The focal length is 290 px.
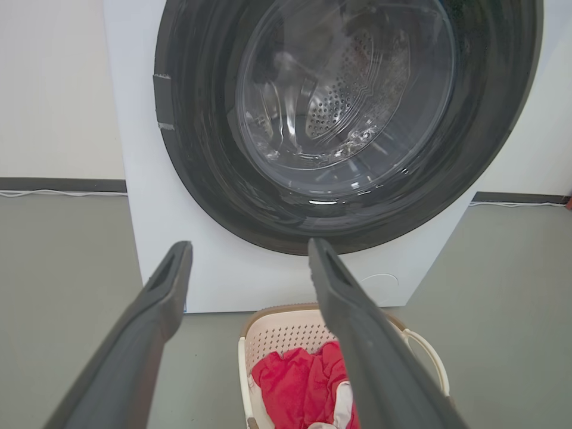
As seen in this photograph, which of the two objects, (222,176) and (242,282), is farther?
(242,282)

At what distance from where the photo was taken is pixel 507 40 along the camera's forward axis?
36.1cm

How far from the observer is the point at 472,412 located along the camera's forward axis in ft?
1.86

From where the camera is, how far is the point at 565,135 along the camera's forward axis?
1163 millimetres

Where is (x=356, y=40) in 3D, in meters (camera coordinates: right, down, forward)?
(0.092, -0.229, 0.383)

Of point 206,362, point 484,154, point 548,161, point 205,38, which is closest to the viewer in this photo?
point 205,38

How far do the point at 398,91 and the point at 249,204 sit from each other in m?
0.28

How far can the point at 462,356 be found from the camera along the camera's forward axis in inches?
26.28

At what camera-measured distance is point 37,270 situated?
646 millimetres

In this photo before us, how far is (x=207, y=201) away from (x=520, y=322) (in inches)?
33.32

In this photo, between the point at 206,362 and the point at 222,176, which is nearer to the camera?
the point at 222,176

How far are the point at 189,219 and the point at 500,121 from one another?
480 millimetres

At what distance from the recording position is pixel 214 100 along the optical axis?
13.98 inches

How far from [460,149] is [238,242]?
0.38 meters

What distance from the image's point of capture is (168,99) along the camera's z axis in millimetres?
322

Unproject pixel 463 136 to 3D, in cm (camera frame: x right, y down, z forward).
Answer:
(25.3, -11.3, 43.6)

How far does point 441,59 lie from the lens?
0.39 m

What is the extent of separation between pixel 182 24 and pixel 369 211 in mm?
377

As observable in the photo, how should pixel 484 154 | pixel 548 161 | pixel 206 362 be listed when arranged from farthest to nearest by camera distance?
pixel 548 161 > pixel 206 362 > pixel 484 154

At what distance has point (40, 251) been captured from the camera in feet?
2.28

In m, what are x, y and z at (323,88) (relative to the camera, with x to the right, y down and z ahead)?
(0.053, -0.183, 0.420)

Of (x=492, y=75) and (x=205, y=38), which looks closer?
(x=205, y=38)

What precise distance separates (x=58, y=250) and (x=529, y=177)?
5.667ft
